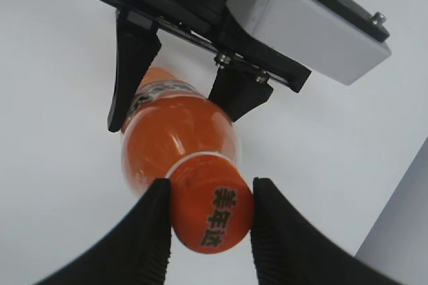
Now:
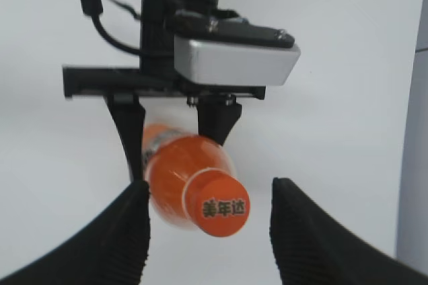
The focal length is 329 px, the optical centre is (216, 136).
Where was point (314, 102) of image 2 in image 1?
[338, 116]
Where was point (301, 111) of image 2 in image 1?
[320, 120]
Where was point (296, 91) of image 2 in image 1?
[325, 97]
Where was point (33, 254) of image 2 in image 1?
out of view
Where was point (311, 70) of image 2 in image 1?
hidden
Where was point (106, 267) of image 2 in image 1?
on the gripper
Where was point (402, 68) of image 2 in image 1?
out of view
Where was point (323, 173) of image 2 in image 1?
[313, 192]
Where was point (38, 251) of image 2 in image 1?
out of view
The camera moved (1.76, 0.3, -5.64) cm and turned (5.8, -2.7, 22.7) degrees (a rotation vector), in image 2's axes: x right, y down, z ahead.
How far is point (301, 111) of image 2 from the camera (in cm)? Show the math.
In image 1: (320, 120)
Lens distortion: small
With the camera's turn undone = (320, 120) rotated by (-5.8, 2.7, -22.7) degrees = (328, 110)
Disparity in x = 328 - 301 = 27 px
Pixels from centre = 328 - 216 = 112 px
Depth = (focal length * move right - pixels from centre * move ahead) / disparity = (329 * 1.76 - 112 * (-5.64)) / 27 = (579.04 - (-631.68)) / 27 = 1210.72 / 27 = 44.8 cm
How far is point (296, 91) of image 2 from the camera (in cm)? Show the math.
In image 1: (325, 97)
Lens distortion: small
With the camera's turn undone = (325, 97) rotated by (-5.8, 2.7, -22.7) degrees = (323, 87)
Disparity in x = 323 - 296 = 27 px
Pixels from centre = 323 - 216 = 107 px
Depth = (focal length * move right - pixels from centre * move ahead) / disparity = (329 * 1.76 - 107 * (-5.64)) / 27 = (579.04 - (-603.48)) / 27 = 1182.52 / 27 = 43.8 cm
